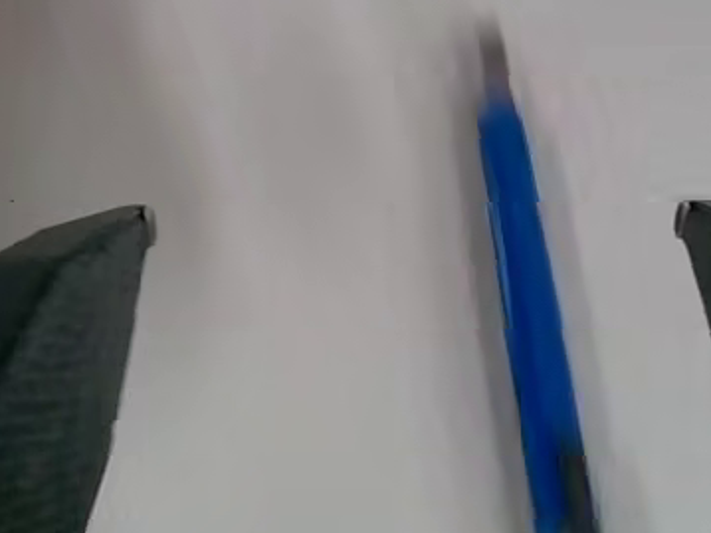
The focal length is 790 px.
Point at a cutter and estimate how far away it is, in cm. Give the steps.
Position in the image: (533, 337)
Edge pixels: (504, 332), (561, 322)
Span in the image = √((561 - 504)² + (332 - 322)²) = 58 px
Physical span ≈ 1.3 cm
Distance = focal length × physical span / span in the image = 790 × 1.3 / 58 = 17.7 cm
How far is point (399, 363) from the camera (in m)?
0.186
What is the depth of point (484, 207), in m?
0.204
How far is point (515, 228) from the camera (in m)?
0.184
